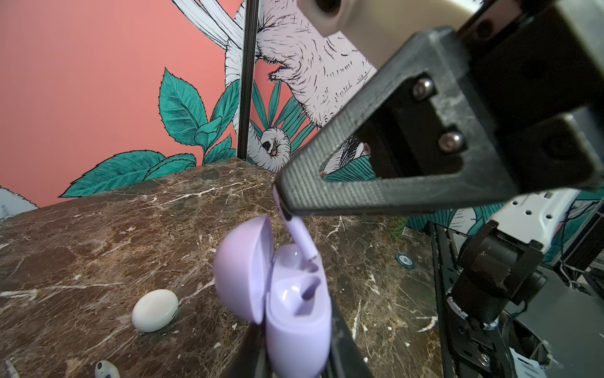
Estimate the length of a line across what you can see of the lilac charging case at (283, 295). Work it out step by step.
True span ~ 3.0 cm
Edges: (250, 321), (323, 267)
Span in the image = sqrt((323 - 250)**2 + (321 - 267)**2) = 91 px
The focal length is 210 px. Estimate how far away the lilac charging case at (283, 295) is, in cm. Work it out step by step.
Depth = focal length * true span / span in the image = 210 * 3.0 / 91 = 6.9 cm
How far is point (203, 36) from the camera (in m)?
0.642
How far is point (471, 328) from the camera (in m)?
0.326
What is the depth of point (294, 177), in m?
0.074
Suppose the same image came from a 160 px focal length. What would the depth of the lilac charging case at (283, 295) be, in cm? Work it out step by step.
Depth = focal length * true span / span in the image = 160 * 3.0 / 91 = 5.3 cm
